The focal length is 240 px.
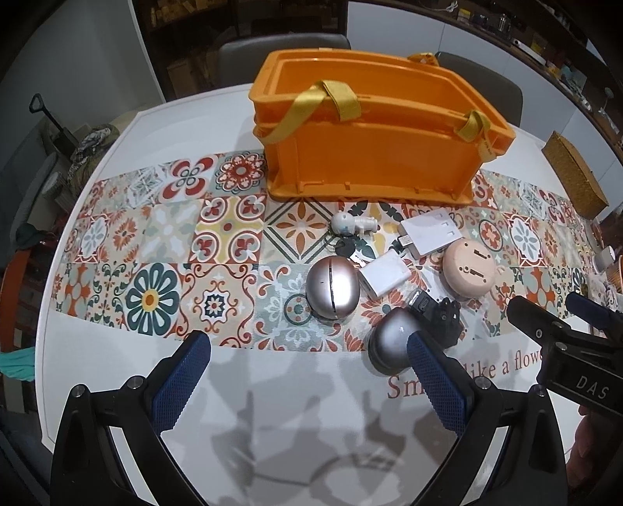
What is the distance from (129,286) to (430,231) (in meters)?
0.39

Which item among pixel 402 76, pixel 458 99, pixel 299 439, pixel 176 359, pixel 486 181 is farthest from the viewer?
pixel 486 181

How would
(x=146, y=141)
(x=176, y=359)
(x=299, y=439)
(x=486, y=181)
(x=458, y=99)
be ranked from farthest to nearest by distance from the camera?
(x=146, y=141), (x=486, y=181), (x=458, y=99), (x=299, y=439), (x=176, y=359)

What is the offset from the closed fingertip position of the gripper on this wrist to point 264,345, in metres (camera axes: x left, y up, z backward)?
(0.043, -0.045, -0.096)

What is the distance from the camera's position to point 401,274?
0.23 meters

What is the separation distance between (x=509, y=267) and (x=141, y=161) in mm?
662

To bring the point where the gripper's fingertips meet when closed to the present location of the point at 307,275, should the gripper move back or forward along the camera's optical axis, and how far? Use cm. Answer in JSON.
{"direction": "forward", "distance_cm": 10.7}

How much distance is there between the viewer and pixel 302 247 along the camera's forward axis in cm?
27.0

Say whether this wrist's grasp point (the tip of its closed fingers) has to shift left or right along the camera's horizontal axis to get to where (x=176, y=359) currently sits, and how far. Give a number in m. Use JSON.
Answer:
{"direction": "left", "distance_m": 0.053}

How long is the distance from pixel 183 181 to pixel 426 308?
0.37 metres

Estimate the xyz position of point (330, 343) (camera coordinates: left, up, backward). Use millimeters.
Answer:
(-22, -77, -226)

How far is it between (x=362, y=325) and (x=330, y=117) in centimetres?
20.2

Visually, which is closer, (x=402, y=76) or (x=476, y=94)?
(x=476, y=94)

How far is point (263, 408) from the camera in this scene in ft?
0.66

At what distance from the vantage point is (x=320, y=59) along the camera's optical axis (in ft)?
0.82

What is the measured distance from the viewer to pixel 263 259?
0.868 ft

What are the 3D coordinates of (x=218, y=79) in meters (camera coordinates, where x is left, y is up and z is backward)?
(0.249, 0.511, -0.478)

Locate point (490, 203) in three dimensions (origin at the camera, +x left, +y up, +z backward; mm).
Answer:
(-298, 101, -301)

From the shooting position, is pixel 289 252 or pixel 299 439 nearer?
pixel 299 439

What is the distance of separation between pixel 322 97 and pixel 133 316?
0.32 meters

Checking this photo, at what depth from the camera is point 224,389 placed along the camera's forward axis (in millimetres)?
208

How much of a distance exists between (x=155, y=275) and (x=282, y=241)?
0.17m

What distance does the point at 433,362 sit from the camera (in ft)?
0.27

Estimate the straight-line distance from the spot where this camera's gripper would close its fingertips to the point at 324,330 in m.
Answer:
0.11

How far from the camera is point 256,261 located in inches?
10.37

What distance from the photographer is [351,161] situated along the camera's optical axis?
247mm

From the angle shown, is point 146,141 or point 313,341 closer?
point 313,341
